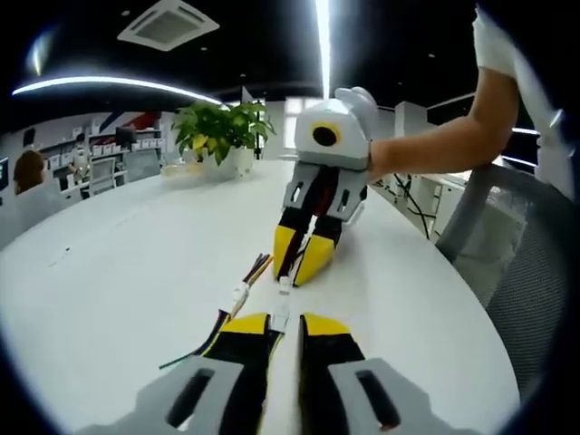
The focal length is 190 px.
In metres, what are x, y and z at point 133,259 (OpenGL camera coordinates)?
(-0.190, -0.042, -0.178)

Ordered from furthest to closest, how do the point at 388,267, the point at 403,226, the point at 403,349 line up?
the point at 403,226 > the point at 388,267 > the point at 403,349

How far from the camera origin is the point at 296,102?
4.986 metres

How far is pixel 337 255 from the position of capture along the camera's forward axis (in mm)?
221

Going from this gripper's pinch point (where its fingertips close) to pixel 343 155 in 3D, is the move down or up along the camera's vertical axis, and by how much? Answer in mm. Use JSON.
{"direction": "up", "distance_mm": 119}

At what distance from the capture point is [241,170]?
65.1cm

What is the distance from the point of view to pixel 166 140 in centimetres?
510.0

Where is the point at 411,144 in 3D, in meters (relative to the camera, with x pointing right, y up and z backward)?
(0.192, 0.124, -0.229)

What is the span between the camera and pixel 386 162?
240mm

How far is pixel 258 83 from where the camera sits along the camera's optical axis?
4.092 metres

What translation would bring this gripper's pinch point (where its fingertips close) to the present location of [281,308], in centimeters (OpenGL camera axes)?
(-0.2, -1.5, -1.6)

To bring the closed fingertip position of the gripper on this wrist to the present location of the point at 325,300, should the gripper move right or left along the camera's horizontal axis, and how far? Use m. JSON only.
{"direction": "right", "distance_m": 0.035}

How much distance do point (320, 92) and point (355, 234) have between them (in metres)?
5.835

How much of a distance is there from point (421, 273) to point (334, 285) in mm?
115

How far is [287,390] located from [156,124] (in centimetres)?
710.5

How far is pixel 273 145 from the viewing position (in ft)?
17.893

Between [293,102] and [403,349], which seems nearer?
[403,349]

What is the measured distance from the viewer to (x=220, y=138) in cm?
54.8

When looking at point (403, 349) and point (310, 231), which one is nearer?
point (403, 349)

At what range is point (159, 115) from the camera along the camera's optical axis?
178.72 inches

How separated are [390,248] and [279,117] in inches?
235.45

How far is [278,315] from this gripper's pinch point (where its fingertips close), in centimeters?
1.8

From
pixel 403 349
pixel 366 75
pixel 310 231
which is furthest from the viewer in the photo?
pixel 366 75

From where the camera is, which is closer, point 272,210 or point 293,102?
point 272,210

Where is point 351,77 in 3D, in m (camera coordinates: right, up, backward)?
(1.485, 3.440, -3.276)

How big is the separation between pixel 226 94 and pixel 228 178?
224.95 inches

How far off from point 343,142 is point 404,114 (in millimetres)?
5569
